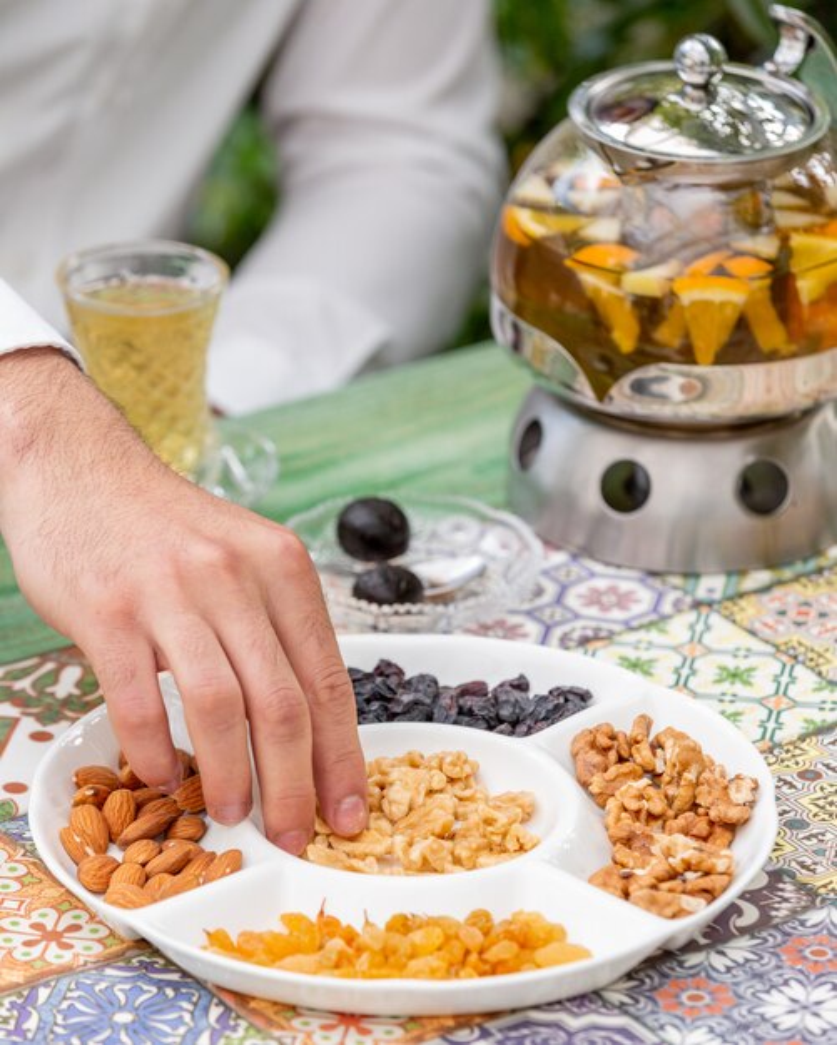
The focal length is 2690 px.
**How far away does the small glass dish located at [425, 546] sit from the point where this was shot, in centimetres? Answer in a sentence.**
The small glass dish located at [425, 546] sits 113.8 cm from the camera.

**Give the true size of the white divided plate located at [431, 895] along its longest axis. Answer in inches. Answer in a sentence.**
The maximum extent of the white divided plate located at [431, 895] is roughly 9.2 in.

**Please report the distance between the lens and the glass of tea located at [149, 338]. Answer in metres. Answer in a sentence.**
The glass of tea located at [149, 338] lies at roughly 1.137 m from the camera.

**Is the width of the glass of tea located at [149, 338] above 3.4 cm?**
yes

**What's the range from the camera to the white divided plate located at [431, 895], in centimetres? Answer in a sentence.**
Along the camera's viewing axis, the white divided plate located at [431, 895] is 87.2 cm out.

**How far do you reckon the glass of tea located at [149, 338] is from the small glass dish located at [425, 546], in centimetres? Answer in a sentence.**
The small glass dish located at [425, 546] lies at a distance from the glass of tea located at [149, 338] of about 14.6 cm.

